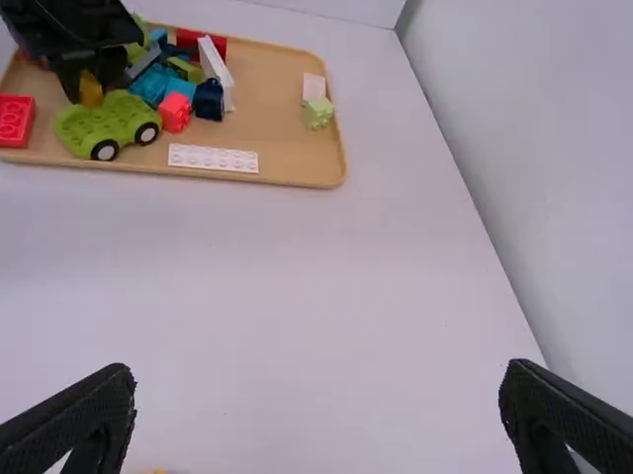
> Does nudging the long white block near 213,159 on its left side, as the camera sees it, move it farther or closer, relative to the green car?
Farther.
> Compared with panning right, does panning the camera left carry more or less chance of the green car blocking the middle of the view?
More.
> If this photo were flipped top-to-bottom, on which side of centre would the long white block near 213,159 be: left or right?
Left.
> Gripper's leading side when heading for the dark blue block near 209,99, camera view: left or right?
Left.
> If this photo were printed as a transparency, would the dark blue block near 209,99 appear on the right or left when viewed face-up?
Left.
